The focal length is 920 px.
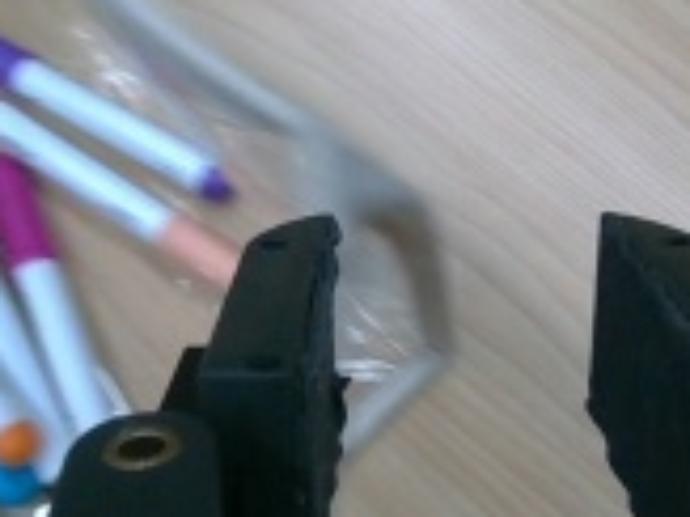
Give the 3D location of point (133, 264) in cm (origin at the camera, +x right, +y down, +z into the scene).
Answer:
(-7.5, 0.2, 33.3)

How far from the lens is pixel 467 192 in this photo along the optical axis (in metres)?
0.341

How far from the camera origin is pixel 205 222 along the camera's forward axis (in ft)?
1.109

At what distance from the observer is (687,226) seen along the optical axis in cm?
33.7

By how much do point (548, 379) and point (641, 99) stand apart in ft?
0.384

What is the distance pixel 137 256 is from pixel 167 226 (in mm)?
20

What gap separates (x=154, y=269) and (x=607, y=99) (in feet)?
0.600

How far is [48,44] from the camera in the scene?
0.358 meters

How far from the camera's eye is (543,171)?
1.126 feet

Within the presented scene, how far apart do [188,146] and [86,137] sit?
43 mm

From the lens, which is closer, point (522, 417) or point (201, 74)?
point (522, 417)

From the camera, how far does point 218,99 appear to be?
351mm

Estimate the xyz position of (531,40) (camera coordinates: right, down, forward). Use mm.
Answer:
(74, -87, 359)

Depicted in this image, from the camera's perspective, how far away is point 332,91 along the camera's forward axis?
1.157 ft

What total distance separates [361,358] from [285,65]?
11.8cm

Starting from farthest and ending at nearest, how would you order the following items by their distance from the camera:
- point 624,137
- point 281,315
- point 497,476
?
1. point 624,137
2. point 497,476
3. point 281,315

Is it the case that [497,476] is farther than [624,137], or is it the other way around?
[624,137]

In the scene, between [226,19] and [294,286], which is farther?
[226,19]

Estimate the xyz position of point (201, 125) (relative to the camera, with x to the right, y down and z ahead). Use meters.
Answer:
(-0.054, -0.051, 0.349)

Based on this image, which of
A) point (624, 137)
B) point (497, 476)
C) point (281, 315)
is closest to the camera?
point (281, 315)

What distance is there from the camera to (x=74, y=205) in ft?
1.113

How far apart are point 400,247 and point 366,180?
2.9 cm

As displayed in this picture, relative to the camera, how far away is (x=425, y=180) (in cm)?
34.2
